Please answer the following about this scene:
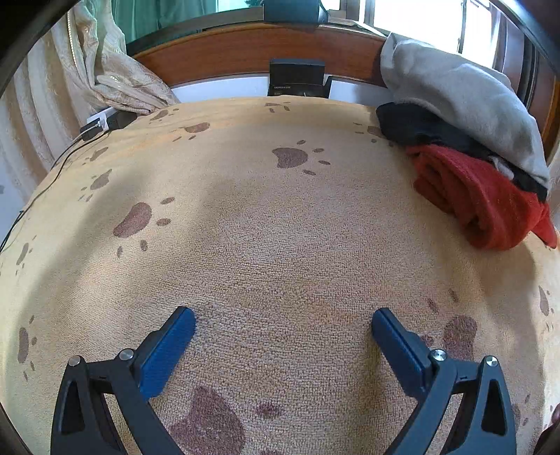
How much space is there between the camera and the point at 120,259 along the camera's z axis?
128 millimetres

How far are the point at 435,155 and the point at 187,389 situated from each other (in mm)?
249

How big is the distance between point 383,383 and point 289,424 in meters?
0.051

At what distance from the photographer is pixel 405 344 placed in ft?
0.234

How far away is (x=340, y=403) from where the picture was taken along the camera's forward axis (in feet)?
0.262

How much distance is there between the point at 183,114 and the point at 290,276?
376mm

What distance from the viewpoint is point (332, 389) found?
0.084 m

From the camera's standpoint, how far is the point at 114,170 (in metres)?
0.213

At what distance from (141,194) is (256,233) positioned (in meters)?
0.132

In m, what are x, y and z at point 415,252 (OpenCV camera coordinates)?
(0.095, 0.006, 0.134)

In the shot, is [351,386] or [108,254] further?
[108,254]

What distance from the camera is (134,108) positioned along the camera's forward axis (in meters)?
0.322

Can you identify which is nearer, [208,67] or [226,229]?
[226,229]

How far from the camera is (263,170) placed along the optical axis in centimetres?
18.9

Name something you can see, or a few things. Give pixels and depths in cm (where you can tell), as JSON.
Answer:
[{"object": "grey garment", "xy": [461, 102]}, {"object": "black box", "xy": [298, 79], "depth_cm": 31.8}, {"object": "wooden headboard", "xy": [252, 48]}, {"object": "tan paw-print blanket", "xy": [265, 252], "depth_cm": 13.5}]

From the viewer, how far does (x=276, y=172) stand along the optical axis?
7.39 inches

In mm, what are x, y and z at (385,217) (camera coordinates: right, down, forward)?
(81, -21, 157)

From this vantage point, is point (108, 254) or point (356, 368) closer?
point (356, 368)
